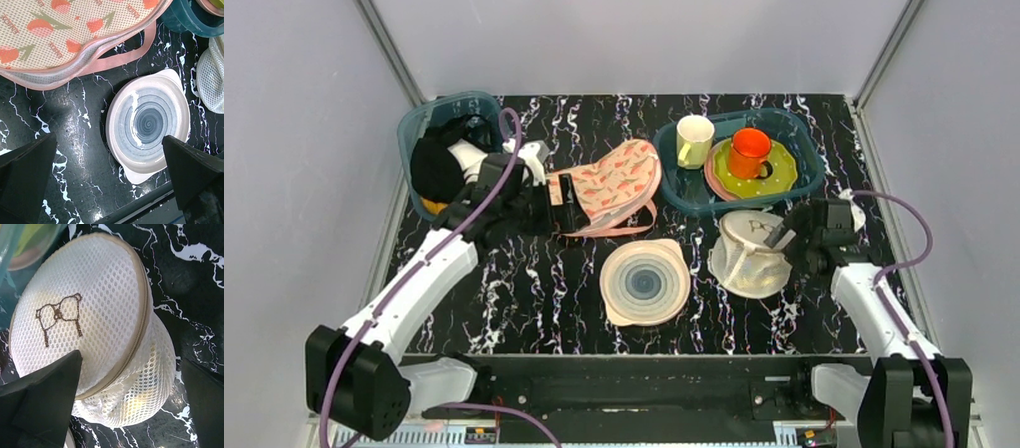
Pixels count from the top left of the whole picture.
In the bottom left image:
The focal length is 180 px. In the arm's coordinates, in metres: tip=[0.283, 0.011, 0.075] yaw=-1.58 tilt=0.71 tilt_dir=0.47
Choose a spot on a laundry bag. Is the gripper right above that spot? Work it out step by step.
Laundry bag: pixel (88, 303)
Going straight down, the gripper lands at: (129, 361)
Offset right in the picture ≈ -0.035 m
Offset up in the picture ≈ 0.046 m
Picture right, in the arm's axes = (cos(yaw), sin(yaw)) = (cos(-1.58), sin(-1.58)) = (-0.009, -1.000)
Picture up, in the arm's axes = (-sin(yaw), cos(yaw)) = (1.000, -0.009)
Move = offset right * picture right + offset up * picture up = -0.035 * (-0.009, -1.000) + 0.046 * (1.000, -0.009) = (0.046, 0.035) m
Target = tip + move = (0.283, 0.011) + (0.046, 0.035) = (0.329, 0.046) m
Distance to move = sqrt(0.046^2 + 0.035^2) = 0.058 m
Lined up (within 0.02 m)? 0.058 >= 0.02, so no
